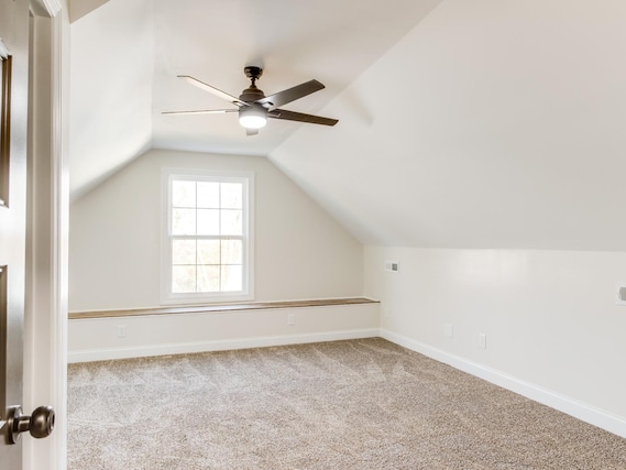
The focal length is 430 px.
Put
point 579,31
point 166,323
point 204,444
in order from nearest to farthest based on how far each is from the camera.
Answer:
point 579,31
point 204,444
point 166,323

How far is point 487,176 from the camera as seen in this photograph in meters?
2.91

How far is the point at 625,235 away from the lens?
258cm

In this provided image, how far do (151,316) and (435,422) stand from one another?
3.09m

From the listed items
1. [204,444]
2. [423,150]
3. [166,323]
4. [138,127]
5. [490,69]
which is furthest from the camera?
[166,323]

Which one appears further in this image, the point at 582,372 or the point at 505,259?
the point at 505,259

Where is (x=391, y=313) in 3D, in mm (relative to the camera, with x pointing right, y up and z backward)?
(968, -967, -5279)

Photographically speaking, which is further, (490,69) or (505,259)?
(505,259)

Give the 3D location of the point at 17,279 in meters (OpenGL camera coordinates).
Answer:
(-0.56, -0.08, -0.81)

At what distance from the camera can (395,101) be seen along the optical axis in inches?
112

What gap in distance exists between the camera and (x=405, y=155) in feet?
10.8

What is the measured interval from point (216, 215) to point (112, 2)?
3.74 m

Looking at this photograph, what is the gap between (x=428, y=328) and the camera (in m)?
4.56

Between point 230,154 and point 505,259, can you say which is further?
point 230,154

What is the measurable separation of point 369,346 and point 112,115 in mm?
3575

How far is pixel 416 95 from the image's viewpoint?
2.67m

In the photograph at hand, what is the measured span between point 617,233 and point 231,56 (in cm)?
261

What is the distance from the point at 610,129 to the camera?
203cm

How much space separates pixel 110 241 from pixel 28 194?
3.98 m

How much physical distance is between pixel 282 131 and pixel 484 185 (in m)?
2.04

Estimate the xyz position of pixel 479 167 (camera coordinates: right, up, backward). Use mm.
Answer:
(1128, 456, -2889)

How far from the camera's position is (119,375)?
3.93 meters

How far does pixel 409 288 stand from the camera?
4.90m
